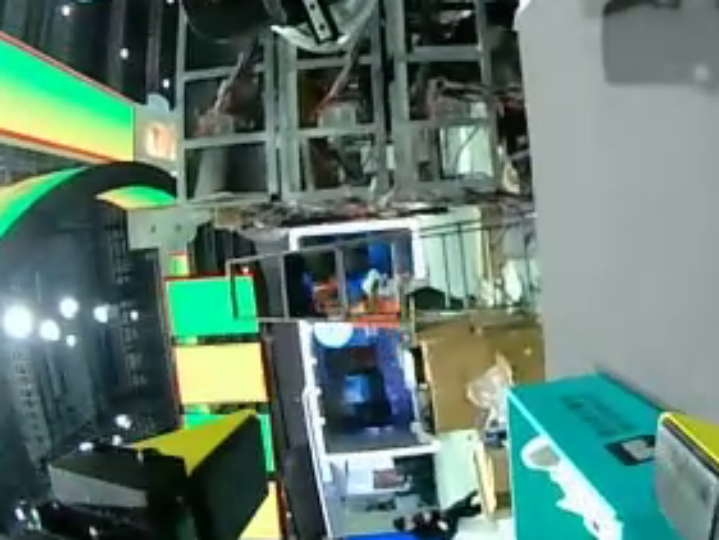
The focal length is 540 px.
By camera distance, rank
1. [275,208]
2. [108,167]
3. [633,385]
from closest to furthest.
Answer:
[633,385]
[275,208]
[108,167]

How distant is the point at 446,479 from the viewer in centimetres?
607.8

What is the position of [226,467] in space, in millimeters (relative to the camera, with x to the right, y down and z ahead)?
(-27, 38, 98)

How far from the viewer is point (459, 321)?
3433mm

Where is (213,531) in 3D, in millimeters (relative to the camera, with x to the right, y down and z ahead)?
(-29, 48, 90)

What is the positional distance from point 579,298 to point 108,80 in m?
7.034

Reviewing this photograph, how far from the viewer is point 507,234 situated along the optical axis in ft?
12.247

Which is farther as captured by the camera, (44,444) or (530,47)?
(44,444)

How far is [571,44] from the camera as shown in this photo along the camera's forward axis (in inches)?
26.51

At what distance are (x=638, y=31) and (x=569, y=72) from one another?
8.59 inches

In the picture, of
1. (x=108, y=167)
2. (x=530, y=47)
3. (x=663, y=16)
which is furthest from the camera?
(x=108, y=167)

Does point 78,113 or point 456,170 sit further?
point 78,113

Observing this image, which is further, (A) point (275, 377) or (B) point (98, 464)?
(A) point (275, 377)

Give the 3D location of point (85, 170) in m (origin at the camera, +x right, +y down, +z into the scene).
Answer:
(-3.139, -1.021, 5.485)

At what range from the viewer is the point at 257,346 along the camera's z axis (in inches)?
271.45

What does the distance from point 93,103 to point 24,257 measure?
1882 millimetres

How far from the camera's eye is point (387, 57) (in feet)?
7.509

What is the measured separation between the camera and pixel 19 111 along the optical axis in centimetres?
435.0

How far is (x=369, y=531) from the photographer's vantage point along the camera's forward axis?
21.801 ft

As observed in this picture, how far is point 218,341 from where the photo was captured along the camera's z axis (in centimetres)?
697.0

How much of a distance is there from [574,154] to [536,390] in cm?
33.8

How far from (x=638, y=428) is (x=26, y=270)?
592.3 cm

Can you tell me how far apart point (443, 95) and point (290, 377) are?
5.098 meters
